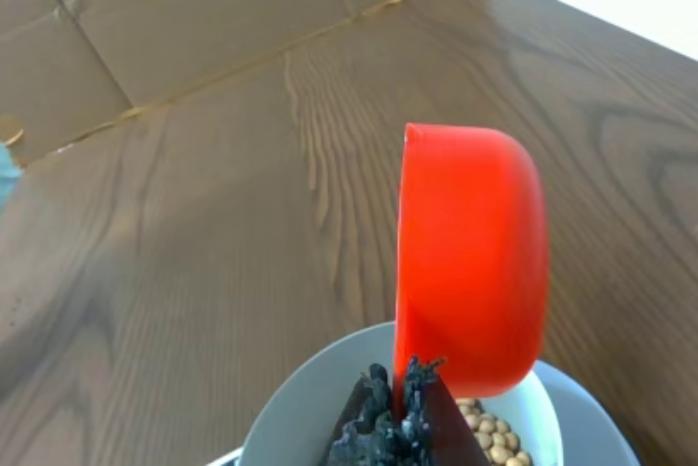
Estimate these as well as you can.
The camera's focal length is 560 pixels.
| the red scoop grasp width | 3.0 cm |
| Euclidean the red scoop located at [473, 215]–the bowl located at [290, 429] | 16.0 cm |
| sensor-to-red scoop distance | 10.8 cm |
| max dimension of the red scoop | 5.7 cm |
